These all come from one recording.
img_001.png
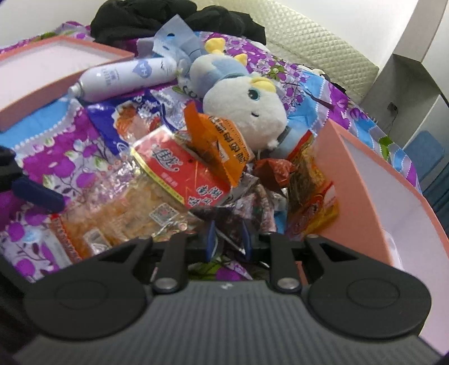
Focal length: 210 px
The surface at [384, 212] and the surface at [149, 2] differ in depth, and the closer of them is the surface at [384, 212].
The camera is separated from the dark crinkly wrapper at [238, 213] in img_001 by 0.172 m.
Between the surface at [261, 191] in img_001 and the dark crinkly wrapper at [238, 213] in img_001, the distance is 0.038 m.
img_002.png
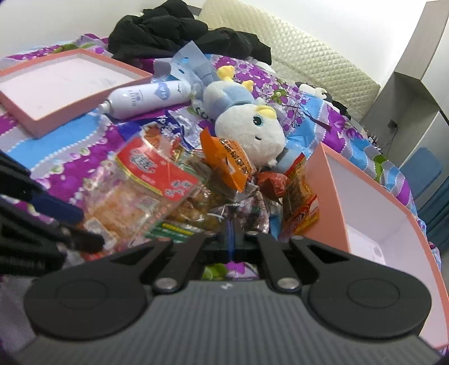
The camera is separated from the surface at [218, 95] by 0.392 m.
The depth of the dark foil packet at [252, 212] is 0.242 m.
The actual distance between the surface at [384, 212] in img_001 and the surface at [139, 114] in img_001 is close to 0.469 m.
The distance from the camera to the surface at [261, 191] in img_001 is 0.197 m.
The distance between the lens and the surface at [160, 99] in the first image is 0.265 m.
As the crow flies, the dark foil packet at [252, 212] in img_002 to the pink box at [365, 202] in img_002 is 0.288 m.
